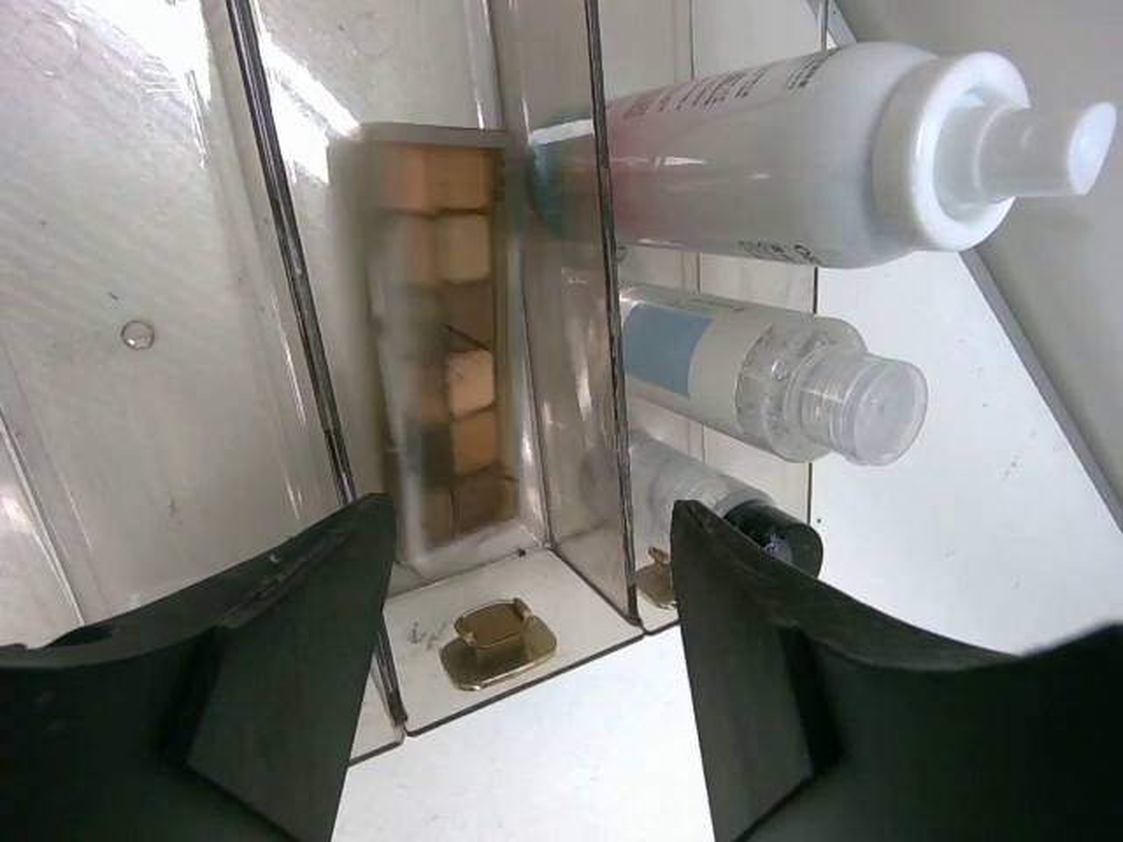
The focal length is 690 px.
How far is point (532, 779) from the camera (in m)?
0.306
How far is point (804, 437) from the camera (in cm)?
17.5
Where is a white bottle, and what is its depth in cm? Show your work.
Pixel: (785, 381)
Opposite edges: (754, 446), (781, 308)
Size in pixels = sqrt((781 - 754)^2 + (446 - 308)^2) = 141 px
Physical size: about 3.8 cm
Distance = focal length * physical size / size in pixels = 690 * 3.8 / 141 = 18.6 cm
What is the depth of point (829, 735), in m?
0.064
